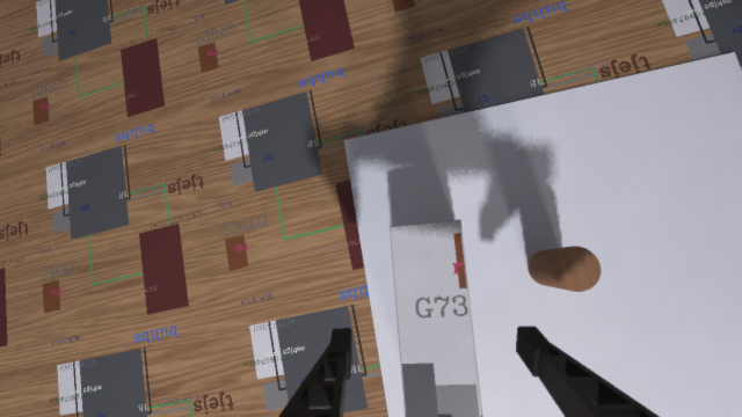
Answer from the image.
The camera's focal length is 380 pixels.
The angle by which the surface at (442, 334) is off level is 0 deg.
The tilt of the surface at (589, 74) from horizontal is 0 deg.
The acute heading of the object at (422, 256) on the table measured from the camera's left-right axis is 86 deg.
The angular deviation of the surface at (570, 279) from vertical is 90 deg.
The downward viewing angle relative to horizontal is 77 deg.
